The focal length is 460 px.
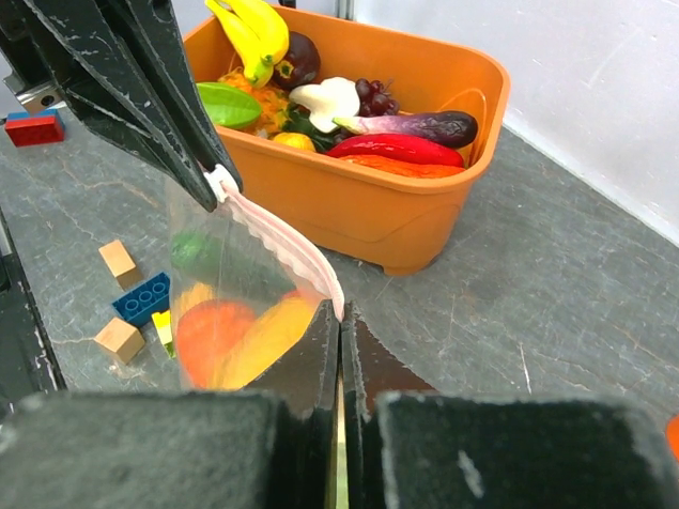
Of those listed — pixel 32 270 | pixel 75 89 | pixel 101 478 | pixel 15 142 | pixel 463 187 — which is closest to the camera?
pixel 101 478

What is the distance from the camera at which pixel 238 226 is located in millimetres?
200

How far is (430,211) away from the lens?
1.468 ft

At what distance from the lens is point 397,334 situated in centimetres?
50.1

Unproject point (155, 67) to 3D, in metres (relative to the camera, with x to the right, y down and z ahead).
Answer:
(-0.073, -0.074, 0.184)

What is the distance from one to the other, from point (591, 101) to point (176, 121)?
641 millimetres

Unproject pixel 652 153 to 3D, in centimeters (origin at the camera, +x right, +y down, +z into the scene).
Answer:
(42.0, -13.6, 60.9)

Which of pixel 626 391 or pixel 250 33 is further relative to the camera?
pixel 250 33

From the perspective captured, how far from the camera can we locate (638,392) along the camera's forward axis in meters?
0.47

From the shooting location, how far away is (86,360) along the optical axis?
467 millimetres

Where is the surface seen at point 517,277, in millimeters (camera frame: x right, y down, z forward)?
(215, 28, 557)

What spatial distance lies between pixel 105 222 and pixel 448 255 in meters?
0.43

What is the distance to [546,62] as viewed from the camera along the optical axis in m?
0.68

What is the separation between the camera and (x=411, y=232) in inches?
18.60

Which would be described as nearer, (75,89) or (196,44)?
(75,89)

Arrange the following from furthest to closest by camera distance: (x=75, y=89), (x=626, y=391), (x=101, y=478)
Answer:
(x=626, y=391) → (x=75, y=89) → (x=101, y=478)

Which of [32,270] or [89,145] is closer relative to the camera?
[32,270]

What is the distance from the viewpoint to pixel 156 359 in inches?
18.52

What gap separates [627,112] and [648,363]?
0.34 metres

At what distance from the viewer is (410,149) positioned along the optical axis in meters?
0.50

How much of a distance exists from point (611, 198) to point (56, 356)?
0.74 meters

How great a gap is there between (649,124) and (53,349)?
76.0 centimetres
